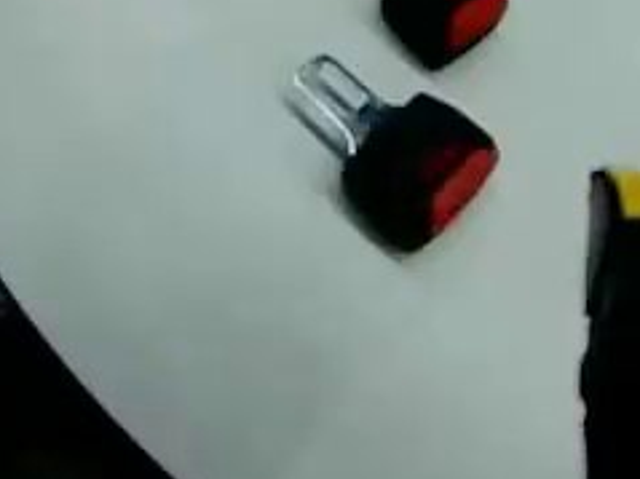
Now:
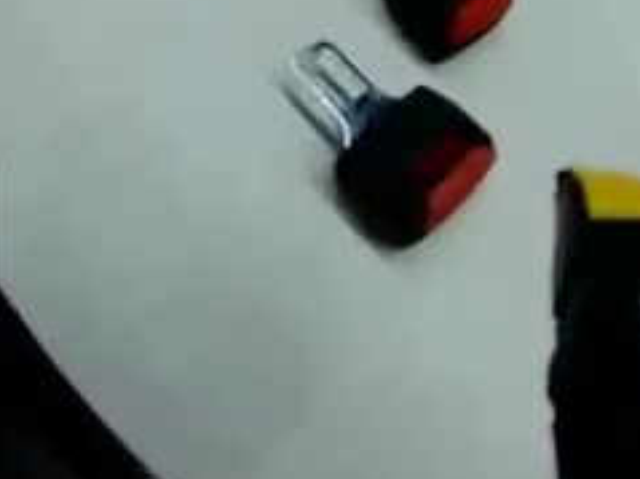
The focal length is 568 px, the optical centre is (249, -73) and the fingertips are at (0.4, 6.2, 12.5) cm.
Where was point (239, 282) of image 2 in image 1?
[250, 289]
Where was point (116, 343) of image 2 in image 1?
[135, 361]
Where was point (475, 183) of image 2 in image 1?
[479, 185]
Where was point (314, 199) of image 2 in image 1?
[322, 208]
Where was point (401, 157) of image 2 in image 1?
[405, 163]
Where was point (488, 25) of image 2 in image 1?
[485, 30]
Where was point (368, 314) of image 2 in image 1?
[380, 318]
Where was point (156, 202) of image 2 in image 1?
[165, 215]
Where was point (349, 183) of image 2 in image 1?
[356, 191]
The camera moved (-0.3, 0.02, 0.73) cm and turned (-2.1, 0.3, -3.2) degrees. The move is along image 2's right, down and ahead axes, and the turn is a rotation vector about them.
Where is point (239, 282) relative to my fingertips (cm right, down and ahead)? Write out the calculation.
In image 1: (250, 289)
Lens distortion: too large to triangulate
Depth by eye ≈ 16.9 cm
Right of the camera ≈ -0.3 cm
Down from the camera ≈ 12.3 cm
Offset = (right, down, depth) - fingertips = (-0.3, 12.3, 16.9) - (0.4, 6.2, 12.5) = (-0.7, 6.1, 4.4) cm
Between the fingers? no
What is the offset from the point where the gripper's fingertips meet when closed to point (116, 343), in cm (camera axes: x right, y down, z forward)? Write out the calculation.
In image 1: (135, 361)
Lens distortion: too large to triangulate
Depth by eye ≈ 14.8 cm
Right of the camera ≈ -4.4 cm
Down from the camera ≈ 13.9 cm
Offset = (right, down, depth) - fingertips = (-4.4, 13.9, 14.8) - (0.4, 6.2, 12.5) = (-4.8, 7.7, 2.3) cm
Between the fingers? no
